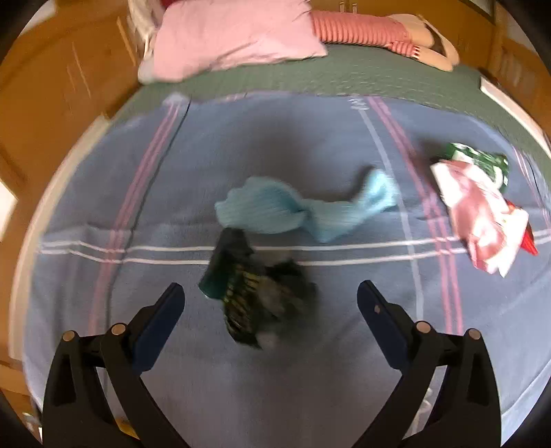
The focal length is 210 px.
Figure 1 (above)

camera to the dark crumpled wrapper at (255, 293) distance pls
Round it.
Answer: About 11 cm.
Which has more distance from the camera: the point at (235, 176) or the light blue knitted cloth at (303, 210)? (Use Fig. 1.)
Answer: The point at (235, 176).
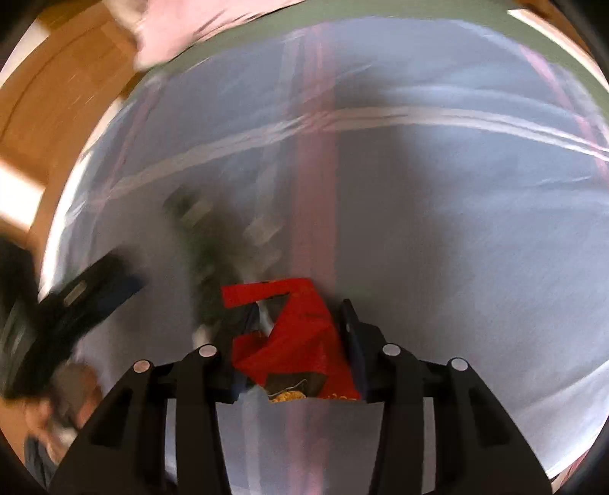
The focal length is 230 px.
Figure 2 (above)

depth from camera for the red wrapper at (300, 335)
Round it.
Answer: About 9 cm.
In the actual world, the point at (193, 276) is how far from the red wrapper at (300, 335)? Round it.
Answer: About 11 cm.
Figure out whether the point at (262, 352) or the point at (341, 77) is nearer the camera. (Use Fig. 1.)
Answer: The point at (262, 352).
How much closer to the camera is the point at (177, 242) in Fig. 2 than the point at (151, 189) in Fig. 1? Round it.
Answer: 4 cm.
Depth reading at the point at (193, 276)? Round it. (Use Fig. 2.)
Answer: About 16 cm.
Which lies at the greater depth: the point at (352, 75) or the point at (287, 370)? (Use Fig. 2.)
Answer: The point at (352, 75).
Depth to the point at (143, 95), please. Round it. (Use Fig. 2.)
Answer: About 33 cm.
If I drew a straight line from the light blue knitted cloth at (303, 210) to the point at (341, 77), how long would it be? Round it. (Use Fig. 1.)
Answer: About 35 cm.
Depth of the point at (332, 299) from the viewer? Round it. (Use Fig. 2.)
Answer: About 13 cm.
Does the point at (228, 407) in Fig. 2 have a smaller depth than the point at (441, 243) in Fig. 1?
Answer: Yes.
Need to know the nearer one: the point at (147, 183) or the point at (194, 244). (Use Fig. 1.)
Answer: The point at (194, 244).
